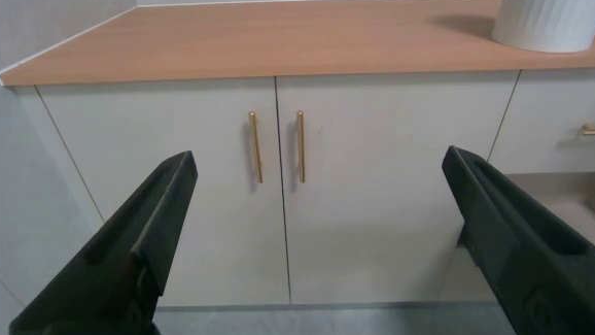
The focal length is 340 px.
Is it the spot at pixel column 562, row 82 or the spot at pixel column 570, row 181 that's farther from the camera?
=> spot at pixel column 570, row 181
For my depth test, please say which of the spot at pixel column 316, row 105 and the spot at pixel column 235, row 302 is the farther object.
=> spot at pixel column 235, row 302
How far away from the viewer does the spot at pixel column 278, row 27 sit, in inches? Just the number.
=> 29.1
